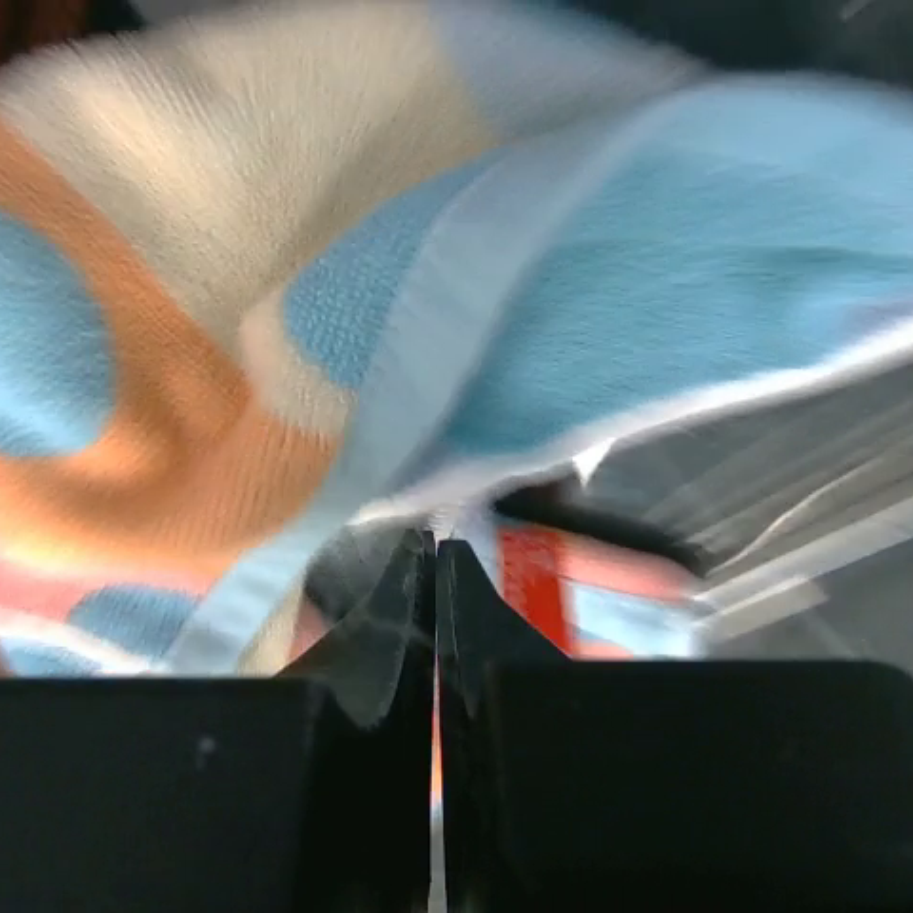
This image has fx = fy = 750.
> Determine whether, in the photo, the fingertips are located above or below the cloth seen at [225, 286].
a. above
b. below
b. below
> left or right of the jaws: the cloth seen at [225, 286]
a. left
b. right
a. left
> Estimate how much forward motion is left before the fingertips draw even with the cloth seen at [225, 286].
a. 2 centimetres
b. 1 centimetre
a. 2 centimetres
